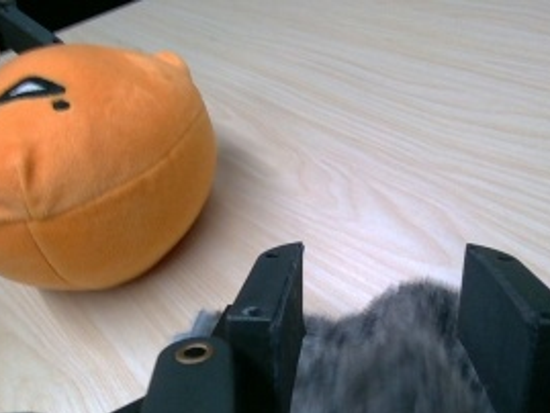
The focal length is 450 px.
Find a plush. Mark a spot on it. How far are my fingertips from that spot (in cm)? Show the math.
Where the fingertips would meet: at (374, 271), depth ≈ 11.2 cm
Plush: at (68, 162), depth ≈ 16.7 cm
Ahead = object depth - fingertip depth = 16.7 - 11.2 = 5.5 cm
Right of the fingertips ≈ -11.1 cm
Down from the fingertips ≈ -3.8 cm
Straight-line distance = sqrt(ahead^2 + right^2 + down^2) = sqrt(5.5^2 + (-11.1)^2 + (-3.8)^2) = 13.0 cm
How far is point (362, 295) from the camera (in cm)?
19.8
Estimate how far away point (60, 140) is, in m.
0.166
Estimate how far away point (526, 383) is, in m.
0.072
